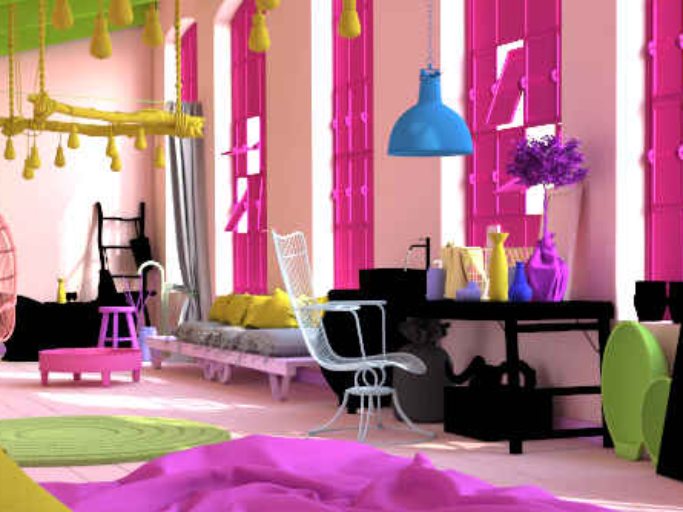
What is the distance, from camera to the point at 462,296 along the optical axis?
8.06 meters

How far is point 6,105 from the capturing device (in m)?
15.4

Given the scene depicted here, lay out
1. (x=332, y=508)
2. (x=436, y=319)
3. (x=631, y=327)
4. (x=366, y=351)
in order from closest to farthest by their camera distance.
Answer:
(x=332, y=508), (x=631, y=327), (x=436, y=319), (x=366, y=351)

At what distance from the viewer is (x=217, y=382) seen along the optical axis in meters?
11.7

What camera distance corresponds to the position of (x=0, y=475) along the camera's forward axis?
2458 mm

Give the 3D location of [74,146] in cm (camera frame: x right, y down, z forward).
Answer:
(-210, -86, 1068)

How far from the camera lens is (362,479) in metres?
3.93

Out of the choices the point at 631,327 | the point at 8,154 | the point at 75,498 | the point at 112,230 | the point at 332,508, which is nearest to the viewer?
the point at 332,508

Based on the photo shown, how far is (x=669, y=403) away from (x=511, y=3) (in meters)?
3.43

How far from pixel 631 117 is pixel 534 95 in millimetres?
1216

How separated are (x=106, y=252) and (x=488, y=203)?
750cm

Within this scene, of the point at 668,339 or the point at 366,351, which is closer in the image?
the point at 668,339

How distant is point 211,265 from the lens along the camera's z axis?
46.3ft

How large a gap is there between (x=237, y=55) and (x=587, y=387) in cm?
745

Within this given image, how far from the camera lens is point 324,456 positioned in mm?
4366

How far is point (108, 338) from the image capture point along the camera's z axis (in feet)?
47.6

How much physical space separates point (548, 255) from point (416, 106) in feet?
4.19

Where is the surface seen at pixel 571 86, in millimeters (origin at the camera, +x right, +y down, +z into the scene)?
(1337, -984, 8018)

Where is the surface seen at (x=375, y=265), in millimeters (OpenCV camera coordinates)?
(257, 79, 10474)

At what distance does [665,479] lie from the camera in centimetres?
649

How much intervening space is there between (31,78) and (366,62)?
5729mm

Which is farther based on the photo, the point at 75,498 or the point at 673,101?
the point at 673,101

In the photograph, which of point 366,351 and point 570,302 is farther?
point 366,351
